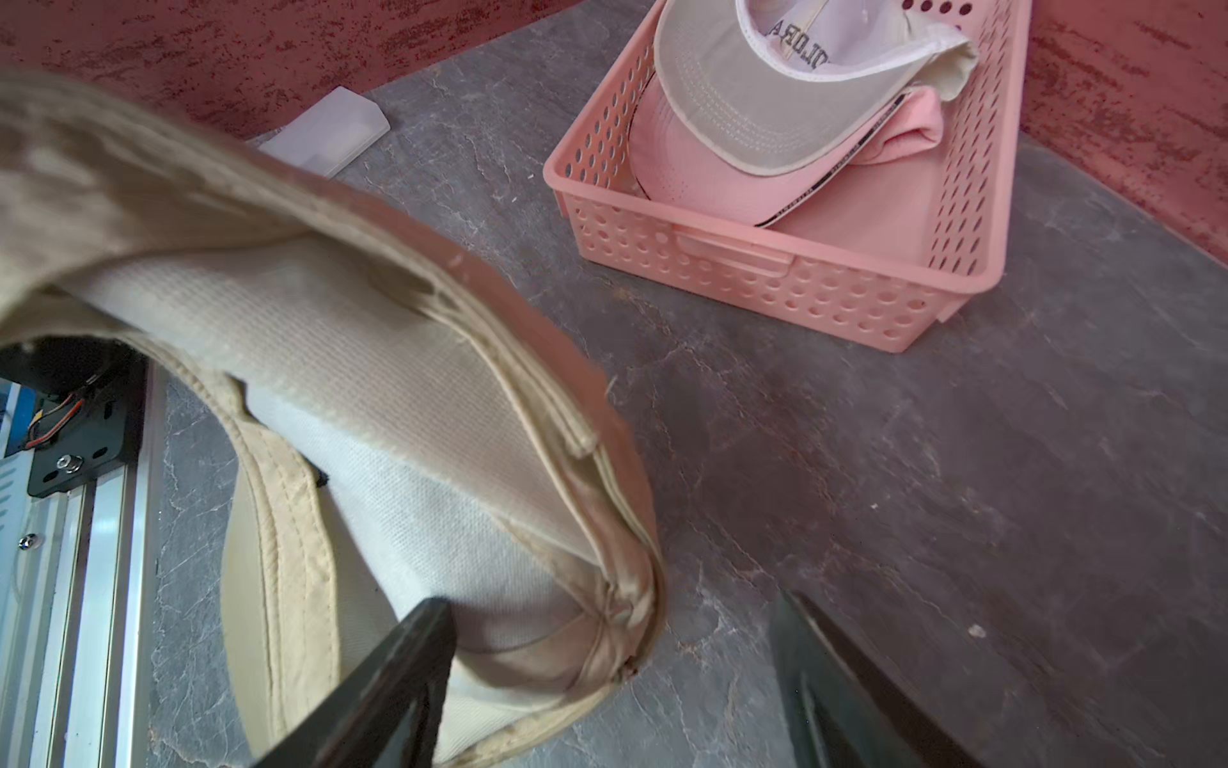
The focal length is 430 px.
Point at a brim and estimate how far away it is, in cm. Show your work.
Location: (769, 121)
Edges: (654, 60), (863, 124)
Apparent span = sqrt((863 - 654)**2 + (124 - 60)**2) = 219 px
Real span ~ 15.9 cm
Depth = focal length * real span / apparent span = 430 * 15.9 / 219 = 31.2 cm
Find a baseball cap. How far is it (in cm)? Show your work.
Location: (778, 75)
Edges: (662, 87), (962, 87)
Apparent span = 962 - 662 = 300 px
Real span ~ 21.7 cm
Depth = focal length * real span / apparent span = 430 * 21.7 / 300 = 31.1 cm
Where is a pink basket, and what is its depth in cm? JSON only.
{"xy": [867, 267], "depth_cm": 21.6}
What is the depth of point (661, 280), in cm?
32.2
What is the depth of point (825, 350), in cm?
28.9
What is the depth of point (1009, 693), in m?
0.203
